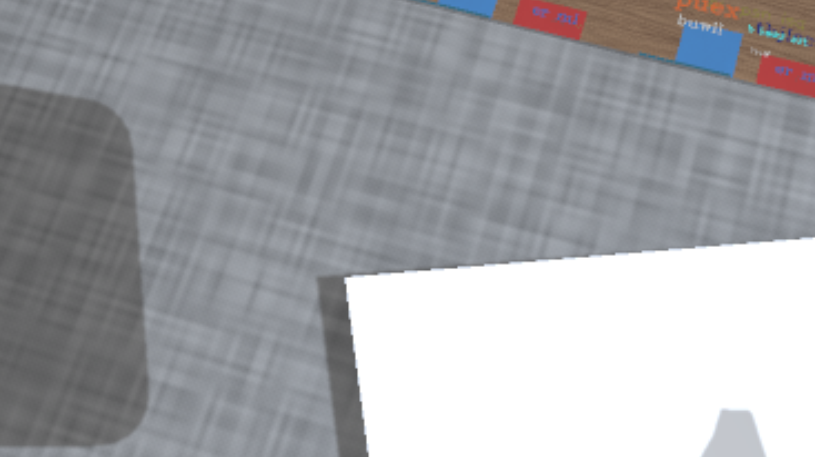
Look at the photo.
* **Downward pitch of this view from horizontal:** 67 degrees
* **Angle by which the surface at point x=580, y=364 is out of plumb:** 82 degrees
